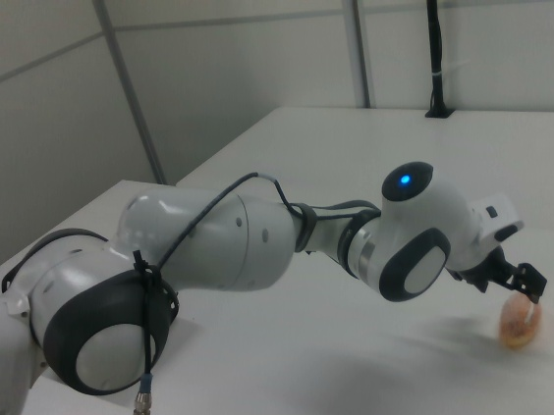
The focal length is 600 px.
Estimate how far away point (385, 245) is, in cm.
75.6
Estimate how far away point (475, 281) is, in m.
0.88
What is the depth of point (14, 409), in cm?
55.6
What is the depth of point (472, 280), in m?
0.88
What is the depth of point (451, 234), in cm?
78.2
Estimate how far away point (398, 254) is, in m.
0.75
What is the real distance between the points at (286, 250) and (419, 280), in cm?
21.3
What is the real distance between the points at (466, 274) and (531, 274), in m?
0.10
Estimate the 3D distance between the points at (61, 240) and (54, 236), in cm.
2.0
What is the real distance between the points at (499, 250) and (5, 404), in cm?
65.4
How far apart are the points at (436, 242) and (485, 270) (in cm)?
14.8
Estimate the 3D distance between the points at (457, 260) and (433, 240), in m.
0.09
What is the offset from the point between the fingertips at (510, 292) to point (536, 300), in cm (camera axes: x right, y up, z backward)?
2.8, -0.8, 4.2
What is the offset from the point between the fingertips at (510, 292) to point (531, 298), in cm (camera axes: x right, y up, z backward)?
1.7, -0.4, 5.2
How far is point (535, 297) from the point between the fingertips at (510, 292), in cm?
5.6
